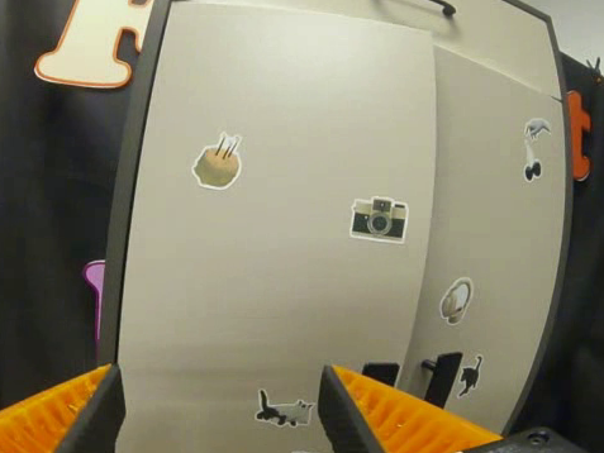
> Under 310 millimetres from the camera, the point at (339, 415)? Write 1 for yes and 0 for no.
1
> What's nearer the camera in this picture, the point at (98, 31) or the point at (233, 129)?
point at (233, 129)
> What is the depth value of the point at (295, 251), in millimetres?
341
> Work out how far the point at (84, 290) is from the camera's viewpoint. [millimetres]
643
